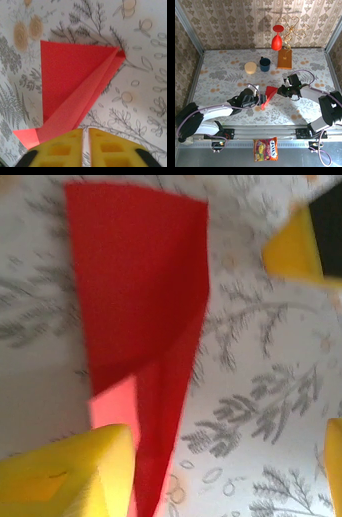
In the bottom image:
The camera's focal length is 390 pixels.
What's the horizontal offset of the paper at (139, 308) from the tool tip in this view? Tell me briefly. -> That's 0.044 m left.
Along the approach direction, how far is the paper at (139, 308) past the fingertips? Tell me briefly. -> 0.106 m ahead.
